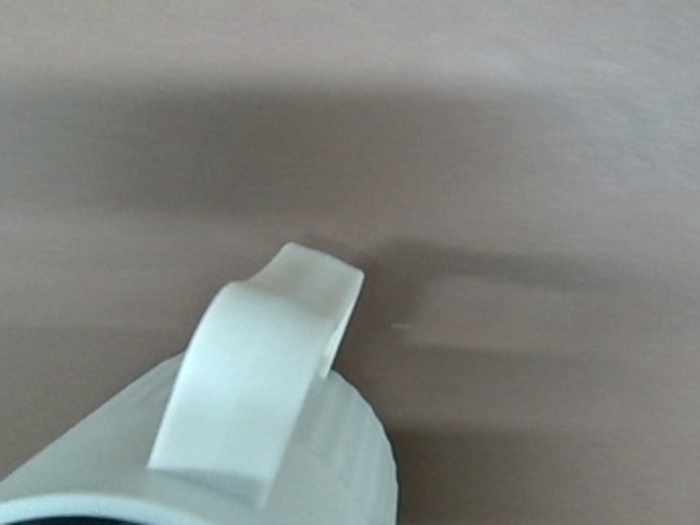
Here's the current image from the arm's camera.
Input: i need the depth for point (x=180, y=92)
[1] 0.100m
[2] 0.142m
[3] 0.200m
[4] 0.282m
Output: [3]
Input: What is the true 3D distance from point (x=585, y=117) to point (x=546, y=369)?
[1] 0.140m
[2] 0.095m
[3] 0.065m
[4] 0.044m
Output: [3]
Input: what depth is point (x=546, y=369) at
[1] 0.200m
[2] 0.137m
Output: [1]
Input: Not the pixel distance, the real one: how far is point (x=29, y=188) from point (x=334, y=243)?
[1] 0.078m
[2] 0.048m
Output: [1]
